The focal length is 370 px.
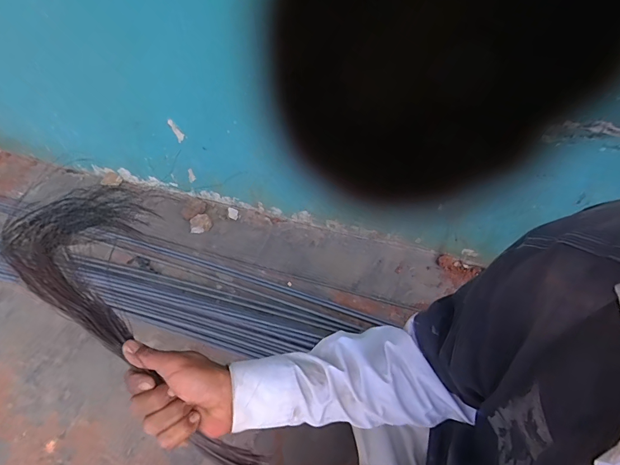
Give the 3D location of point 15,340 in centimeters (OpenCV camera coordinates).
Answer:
(-79.9, 29.4, 101.6)

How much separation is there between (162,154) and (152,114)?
0.154 meters

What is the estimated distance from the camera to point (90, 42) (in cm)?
90.7

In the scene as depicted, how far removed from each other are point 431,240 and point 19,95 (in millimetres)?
1343

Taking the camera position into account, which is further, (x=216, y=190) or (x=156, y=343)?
(x=216, y=190)

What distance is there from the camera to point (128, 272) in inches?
43.82

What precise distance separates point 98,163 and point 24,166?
0.410 metres

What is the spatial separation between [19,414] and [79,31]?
93.8 cm

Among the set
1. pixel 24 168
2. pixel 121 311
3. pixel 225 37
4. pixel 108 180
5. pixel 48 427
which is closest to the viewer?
pixel 225 37

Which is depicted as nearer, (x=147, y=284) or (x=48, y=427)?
(x=48, y=427)

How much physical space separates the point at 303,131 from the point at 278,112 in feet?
0.243

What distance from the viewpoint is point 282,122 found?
90.3cm

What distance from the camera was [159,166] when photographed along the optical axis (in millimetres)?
1196

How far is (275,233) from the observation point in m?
1.172

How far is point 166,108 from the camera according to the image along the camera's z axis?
97.8cm

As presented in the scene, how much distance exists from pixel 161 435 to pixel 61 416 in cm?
75.1

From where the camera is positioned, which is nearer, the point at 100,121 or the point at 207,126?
the point at 207,126

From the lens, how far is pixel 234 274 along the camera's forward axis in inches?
42.86

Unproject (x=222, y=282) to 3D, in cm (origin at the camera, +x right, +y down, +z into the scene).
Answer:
(-25.1, 14.4, 107.7)

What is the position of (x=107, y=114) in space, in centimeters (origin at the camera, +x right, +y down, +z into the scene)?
(-59.3, -34.5, 109.1)

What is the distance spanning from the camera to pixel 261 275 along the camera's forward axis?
3.545 ft

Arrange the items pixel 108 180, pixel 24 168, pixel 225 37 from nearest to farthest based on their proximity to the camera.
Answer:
pixel 225 37 < pixel 108 180 < pixel 24 168

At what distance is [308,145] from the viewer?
0.932 metres
